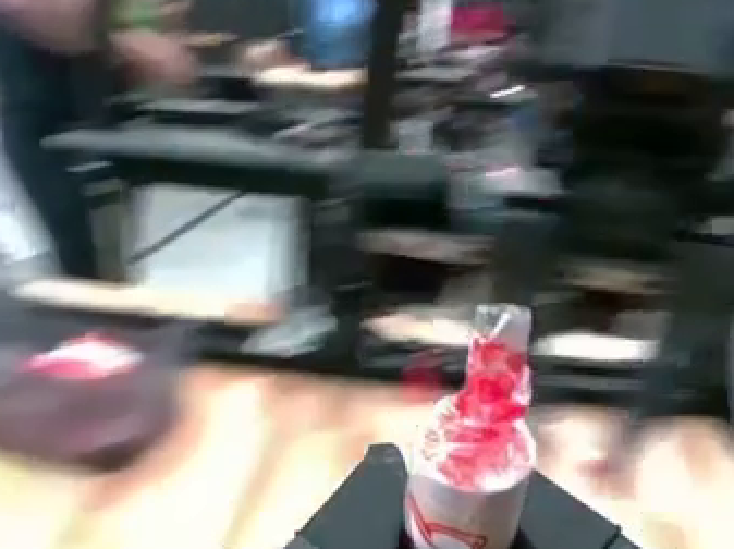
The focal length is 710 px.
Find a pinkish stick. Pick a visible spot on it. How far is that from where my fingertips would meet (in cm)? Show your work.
Where the fingertips would meet: at (435, 476), depth ≈ 11.0 cm
Pinkish stick: at (456, 497), depth ≈ 7.3 cm
Forward = object depth − fingertip depth = 7.3 − 11.0 = -3.7 cm
Right of the fingertips ≈ -0.1 cm
Down from the fingertips ≈ -0.4 cm
Total distance = √(forward² + right² + down²) = √((-3.7)² + (-0.1)² + (-0.4)²) = 3.7 cm
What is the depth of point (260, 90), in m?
1.252
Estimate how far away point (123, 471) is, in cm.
51.9
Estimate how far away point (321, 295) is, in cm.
68.1
